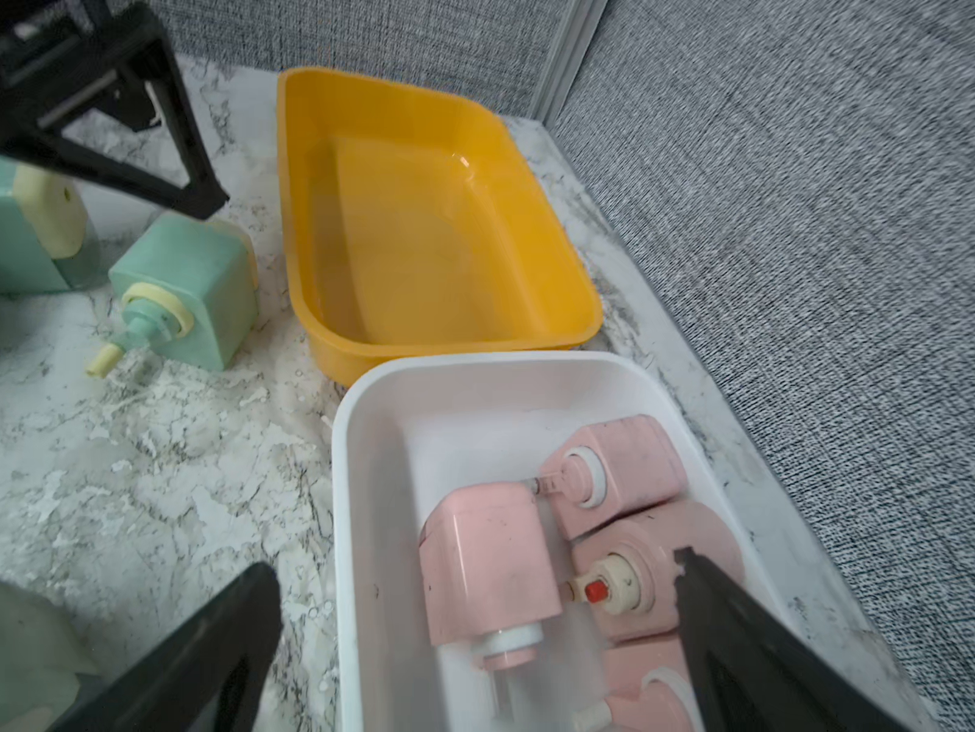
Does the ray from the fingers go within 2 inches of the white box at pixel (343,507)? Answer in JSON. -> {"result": false}
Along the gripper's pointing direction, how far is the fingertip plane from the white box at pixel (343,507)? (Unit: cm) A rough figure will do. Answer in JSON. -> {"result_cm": 9}
